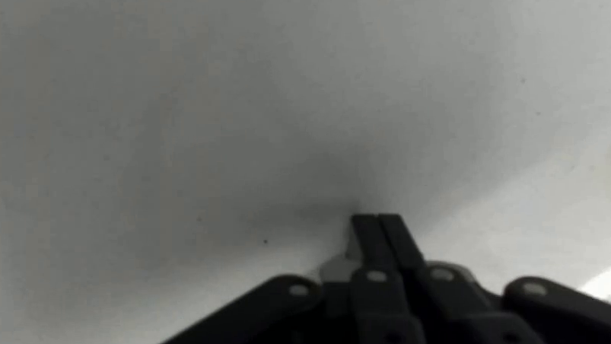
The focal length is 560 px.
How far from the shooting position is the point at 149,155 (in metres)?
0.17

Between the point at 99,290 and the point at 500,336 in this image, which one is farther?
the point at 99,290

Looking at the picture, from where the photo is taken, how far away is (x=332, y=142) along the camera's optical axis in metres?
0.18

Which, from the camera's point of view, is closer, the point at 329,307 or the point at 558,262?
the point at 329,307

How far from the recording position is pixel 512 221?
185mm

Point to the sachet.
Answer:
[338, 269]

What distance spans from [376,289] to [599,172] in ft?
0.35

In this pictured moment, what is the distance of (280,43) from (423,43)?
0.149 ft

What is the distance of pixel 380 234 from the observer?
152mm

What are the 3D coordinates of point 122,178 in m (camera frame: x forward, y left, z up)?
(0.170, 0.057, -0.002)

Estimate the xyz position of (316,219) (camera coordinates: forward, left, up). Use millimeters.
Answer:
(178, -3, -15)

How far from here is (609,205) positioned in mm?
189

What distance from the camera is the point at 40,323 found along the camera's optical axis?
16.8cm

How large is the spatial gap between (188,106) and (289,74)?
3.3cm

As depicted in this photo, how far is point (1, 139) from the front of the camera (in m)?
0.17

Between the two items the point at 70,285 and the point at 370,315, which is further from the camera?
the point at 70,285

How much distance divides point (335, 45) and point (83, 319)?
0.383 feet

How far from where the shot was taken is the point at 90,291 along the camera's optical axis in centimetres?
16.9
